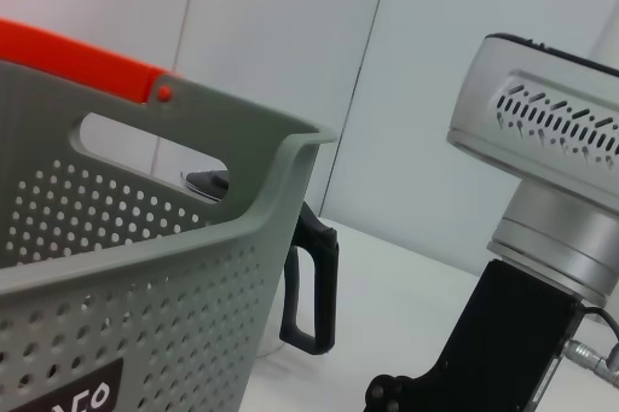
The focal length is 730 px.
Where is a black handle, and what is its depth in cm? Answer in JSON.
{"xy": [313, 236], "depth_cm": 50.0}
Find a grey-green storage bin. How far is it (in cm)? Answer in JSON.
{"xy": [131, 284], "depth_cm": 24.3}
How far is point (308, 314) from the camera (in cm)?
63.0
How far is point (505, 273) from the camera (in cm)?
31.6
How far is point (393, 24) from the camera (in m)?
0.925
